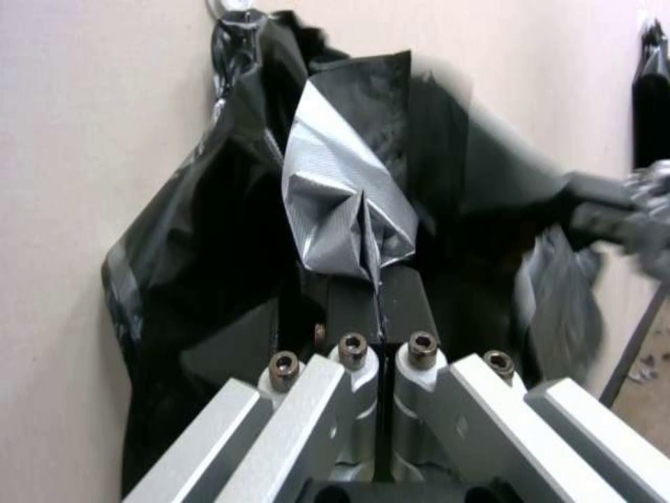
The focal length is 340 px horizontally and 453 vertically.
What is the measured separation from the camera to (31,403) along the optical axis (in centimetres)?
22.0

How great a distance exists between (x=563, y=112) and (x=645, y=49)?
2.003 ft

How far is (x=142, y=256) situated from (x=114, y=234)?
0.052 meters

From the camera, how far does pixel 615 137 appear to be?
37.11 inches

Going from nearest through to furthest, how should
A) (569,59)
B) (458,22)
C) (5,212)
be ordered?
(5,212), (458,22), (569,59)

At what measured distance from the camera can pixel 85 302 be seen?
0.234 metres

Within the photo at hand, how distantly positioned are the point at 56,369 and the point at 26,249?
63 millimetres

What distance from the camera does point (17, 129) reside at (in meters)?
0.213

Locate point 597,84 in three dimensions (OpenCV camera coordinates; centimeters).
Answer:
(64.7, -31.7, 83.9)

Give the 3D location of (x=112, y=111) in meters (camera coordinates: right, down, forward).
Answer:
(-0.161, -0.077, 0.242)

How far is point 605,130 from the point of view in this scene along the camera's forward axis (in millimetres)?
887

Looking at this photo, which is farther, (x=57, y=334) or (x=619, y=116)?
(x=619, y=116)

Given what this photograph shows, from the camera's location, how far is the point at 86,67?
23.3 cm

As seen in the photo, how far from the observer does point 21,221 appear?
0.215 metres

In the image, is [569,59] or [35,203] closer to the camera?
[35,203]

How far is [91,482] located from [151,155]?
0.598 ft

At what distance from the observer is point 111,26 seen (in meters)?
0.240

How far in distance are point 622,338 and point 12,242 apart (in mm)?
1458

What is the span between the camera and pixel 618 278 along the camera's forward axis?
1.041 m

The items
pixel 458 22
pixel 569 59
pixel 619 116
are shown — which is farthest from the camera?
pixel 619 116

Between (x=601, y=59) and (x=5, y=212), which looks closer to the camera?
(x=5, y=212)

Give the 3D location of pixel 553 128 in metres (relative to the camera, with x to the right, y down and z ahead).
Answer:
(0.449, -0.197, 0.702)

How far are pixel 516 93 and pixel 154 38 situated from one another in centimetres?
57.5
